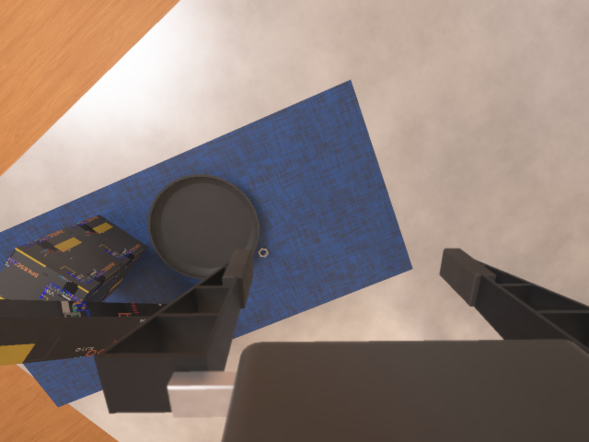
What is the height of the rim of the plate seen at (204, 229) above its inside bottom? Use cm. 1.0
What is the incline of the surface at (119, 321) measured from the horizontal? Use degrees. 44
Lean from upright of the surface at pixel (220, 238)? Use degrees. 90
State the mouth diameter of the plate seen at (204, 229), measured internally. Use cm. 14.1
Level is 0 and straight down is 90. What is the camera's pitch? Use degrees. 75
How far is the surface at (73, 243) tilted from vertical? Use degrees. 0
